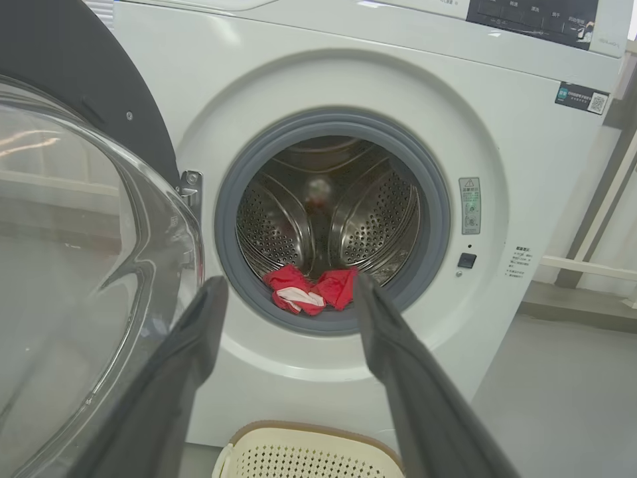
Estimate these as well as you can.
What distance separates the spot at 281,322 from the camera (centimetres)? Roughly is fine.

51 cm

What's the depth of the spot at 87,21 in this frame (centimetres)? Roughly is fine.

22 cm

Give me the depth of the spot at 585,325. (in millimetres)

1395 mm

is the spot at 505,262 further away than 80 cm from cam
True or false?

False

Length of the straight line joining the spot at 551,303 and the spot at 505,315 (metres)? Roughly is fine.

1.15 m

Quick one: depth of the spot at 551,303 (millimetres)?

1418 mm

